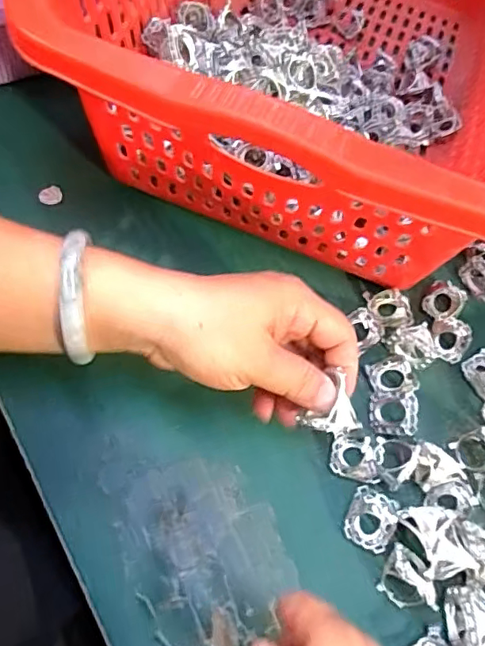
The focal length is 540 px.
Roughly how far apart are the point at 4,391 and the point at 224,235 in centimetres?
17.3

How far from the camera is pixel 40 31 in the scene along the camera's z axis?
9.95 inches

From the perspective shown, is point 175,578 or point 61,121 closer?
point 175,578

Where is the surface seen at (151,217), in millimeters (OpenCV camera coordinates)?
(-65, -77, 386)

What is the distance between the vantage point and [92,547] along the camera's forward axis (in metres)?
0.298

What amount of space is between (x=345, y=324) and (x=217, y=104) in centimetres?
12.9

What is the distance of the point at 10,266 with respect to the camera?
0.256 meters

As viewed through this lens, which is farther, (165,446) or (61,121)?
(61,121)

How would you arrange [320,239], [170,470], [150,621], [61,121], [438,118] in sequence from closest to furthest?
[150,621]
[170,470]
[320,239]
[61,121]
[438,118]

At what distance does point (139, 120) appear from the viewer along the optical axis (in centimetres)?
30.8

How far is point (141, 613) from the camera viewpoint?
289 mm

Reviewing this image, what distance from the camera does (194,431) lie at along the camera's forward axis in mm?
330

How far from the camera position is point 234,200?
1.131 ft

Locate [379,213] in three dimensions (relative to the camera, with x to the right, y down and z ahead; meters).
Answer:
(0.078, -0.062, 0.300)

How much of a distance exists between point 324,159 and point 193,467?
187 mm

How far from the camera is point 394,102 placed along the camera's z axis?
0.427 m

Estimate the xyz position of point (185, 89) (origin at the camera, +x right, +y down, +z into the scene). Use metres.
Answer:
(-0.027, -0.109, 0.243)

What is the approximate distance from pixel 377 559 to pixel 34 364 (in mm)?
227

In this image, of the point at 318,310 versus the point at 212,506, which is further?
the point at 212,506

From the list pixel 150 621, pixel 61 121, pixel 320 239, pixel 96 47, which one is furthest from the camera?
pixel 61 121

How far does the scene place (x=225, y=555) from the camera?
30.4 cm

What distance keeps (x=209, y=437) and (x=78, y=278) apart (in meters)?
0.128

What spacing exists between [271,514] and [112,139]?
24.4 centimetres
